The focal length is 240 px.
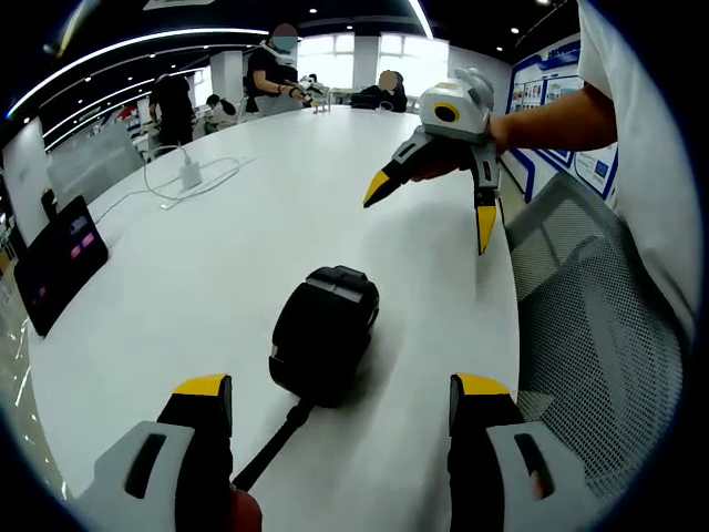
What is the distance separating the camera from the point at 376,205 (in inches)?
14.25

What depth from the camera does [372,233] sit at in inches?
12.12

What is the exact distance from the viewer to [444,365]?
0.592 feet

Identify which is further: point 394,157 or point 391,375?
point 394,157

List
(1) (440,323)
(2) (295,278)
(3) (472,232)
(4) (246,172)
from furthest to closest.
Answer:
(4) (246,172), (3) (472,232), (2) (295,278), (1) (440,323)

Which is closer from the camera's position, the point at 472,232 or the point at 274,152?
the point at 472,232

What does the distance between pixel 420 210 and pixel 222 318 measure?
0.323 meters

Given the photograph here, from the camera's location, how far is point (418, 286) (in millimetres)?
244

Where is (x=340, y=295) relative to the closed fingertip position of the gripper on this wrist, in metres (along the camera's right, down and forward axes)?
(-0.007, -0.046, 0.004)

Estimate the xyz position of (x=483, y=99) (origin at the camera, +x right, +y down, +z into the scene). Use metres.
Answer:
(0.139, -0.175, 0.162)

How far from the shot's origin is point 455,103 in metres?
0.170

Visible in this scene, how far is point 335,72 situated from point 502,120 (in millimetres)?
6007

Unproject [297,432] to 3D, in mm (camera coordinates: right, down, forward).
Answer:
(-36, 117, 137)

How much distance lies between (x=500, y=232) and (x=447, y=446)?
0.337m

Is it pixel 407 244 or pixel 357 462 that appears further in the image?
pixel 407 244

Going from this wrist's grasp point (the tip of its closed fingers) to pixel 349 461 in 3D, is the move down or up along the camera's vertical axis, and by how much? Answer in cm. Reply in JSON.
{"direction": "down", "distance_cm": 7.5}

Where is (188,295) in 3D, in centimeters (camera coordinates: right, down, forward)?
(-17.7, 2.8, 21.8)

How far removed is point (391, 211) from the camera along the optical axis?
1.160 feet

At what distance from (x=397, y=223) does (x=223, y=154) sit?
59.3 centimetres

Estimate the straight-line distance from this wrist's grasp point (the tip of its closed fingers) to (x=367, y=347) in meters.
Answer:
0.073

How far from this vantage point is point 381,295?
0.234m

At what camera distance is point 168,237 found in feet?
0.950

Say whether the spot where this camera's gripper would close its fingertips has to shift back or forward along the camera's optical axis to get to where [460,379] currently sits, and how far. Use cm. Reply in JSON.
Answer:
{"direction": "back", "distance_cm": 2.1}

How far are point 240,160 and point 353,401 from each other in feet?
2.003

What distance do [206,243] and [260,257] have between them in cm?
9.6

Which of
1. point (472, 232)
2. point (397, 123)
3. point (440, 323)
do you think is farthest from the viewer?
point (397, 123)

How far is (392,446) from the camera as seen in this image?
0.133 metres
